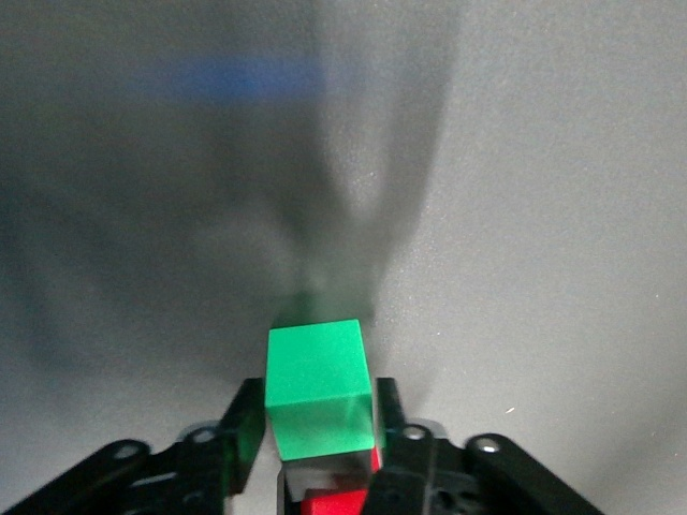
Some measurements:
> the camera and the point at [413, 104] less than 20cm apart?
Yes.
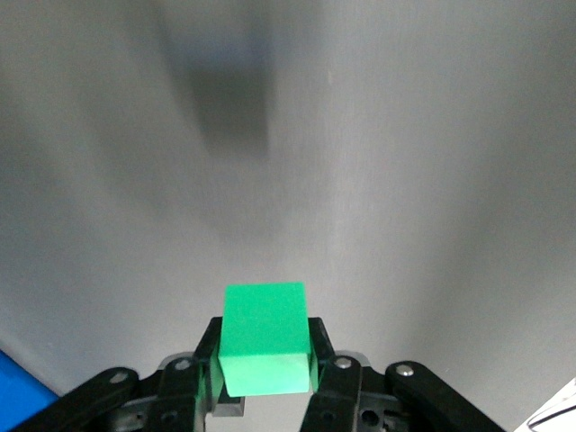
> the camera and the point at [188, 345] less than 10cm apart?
No.
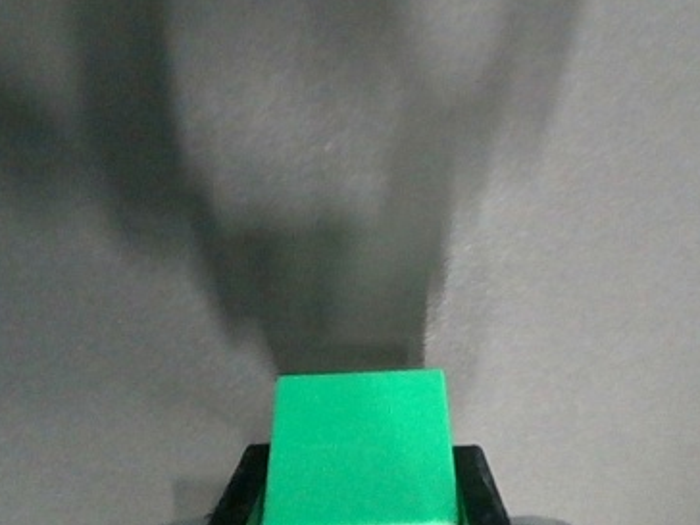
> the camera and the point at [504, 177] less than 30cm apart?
Yes.
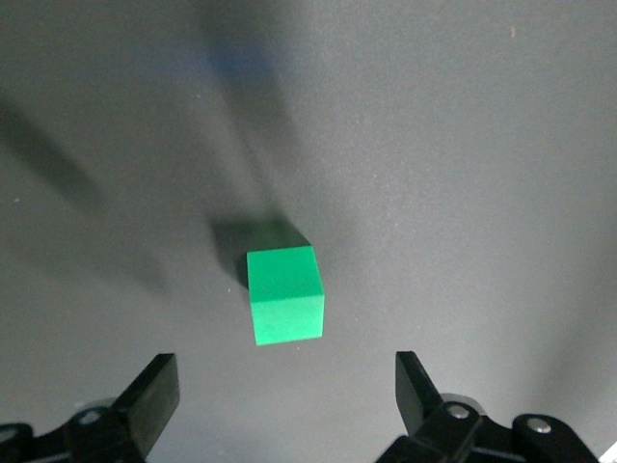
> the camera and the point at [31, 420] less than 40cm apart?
Yes.
